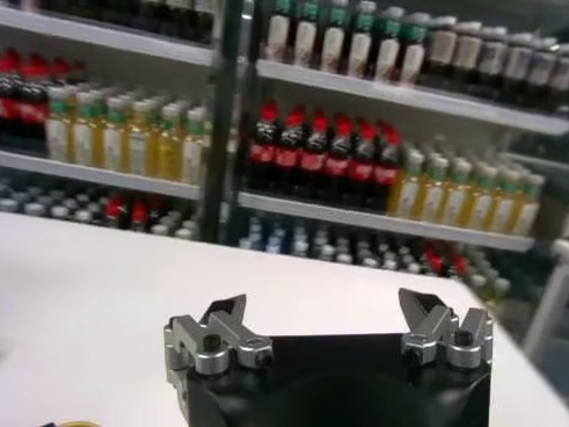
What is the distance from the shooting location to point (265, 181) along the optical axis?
1.108 metres

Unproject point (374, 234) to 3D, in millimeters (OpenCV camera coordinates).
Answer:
(323, 76, 1345)

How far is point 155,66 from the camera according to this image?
1307 mm

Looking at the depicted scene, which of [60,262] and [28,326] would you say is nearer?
[28,326]

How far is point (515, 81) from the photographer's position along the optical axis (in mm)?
1005

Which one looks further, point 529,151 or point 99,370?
point 529,151

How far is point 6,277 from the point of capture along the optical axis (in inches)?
17.91

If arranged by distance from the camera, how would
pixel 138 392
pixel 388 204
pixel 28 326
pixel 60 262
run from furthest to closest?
pixel 388 204
pixel 60 262
pixel 28 326
pixel 138 392

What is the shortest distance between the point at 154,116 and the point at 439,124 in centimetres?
93.8

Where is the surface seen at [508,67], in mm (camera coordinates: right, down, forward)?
(606, -394, 992)

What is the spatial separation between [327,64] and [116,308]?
0.827 m

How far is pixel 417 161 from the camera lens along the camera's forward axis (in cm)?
105.6

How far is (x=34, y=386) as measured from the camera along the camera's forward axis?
32.3cm

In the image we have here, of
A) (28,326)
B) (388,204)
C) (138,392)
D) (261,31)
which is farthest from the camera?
(388,204)

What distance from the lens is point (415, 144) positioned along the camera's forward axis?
1.251 m

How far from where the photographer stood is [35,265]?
0.485m

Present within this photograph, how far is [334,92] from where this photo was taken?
4.226 ft

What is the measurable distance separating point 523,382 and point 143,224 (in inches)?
39.98

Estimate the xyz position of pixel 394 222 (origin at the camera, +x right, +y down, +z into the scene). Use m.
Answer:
(0.317, 0.025, 1.079)

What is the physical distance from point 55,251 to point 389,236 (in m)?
1.081

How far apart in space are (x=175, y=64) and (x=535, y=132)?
1.194 m

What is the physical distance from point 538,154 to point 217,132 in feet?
3.186

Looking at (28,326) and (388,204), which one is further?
(388,204)
